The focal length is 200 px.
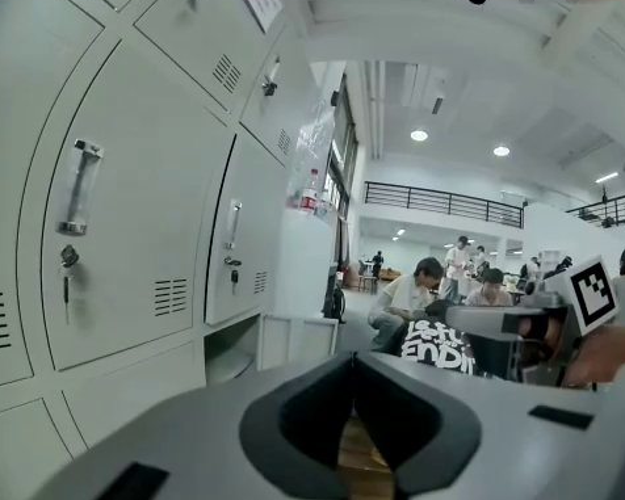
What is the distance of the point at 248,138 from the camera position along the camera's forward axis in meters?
0.45

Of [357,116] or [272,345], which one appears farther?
[357,116]

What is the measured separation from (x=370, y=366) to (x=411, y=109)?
6215mm

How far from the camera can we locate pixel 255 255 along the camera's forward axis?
1.819 feet

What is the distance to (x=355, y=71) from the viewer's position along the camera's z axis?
3291 mm

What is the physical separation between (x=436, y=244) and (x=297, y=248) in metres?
6.58

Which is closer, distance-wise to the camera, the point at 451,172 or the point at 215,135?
the point at 215,135

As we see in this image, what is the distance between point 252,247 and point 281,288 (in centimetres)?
25.1

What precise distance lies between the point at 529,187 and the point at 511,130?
2.86 meters

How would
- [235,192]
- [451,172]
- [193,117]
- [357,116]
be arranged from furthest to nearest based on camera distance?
[451,172]
[357,116]
[235,192]
[193,117]

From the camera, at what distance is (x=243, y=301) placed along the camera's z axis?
520 millimetres

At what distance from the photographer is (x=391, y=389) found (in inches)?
2.66

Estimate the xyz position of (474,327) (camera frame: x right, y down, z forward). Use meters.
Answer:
(0.152, 0.075, 0.142)

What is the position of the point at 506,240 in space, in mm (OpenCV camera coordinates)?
(6246, -349, 4620)

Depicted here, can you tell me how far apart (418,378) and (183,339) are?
43.0 cm

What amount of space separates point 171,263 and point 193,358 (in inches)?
8.28

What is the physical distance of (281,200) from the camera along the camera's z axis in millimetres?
664

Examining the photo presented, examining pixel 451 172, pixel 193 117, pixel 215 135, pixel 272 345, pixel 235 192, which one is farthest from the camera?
pixel 451 172

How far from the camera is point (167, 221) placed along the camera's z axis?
305 mm

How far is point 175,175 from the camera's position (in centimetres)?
30.3

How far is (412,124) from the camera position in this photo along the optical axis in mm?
4783

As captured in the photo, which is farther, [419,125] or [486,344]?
[419,125]

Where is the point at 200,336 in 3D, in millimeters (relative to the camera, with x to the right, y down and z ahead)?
(-247, 182, 392)
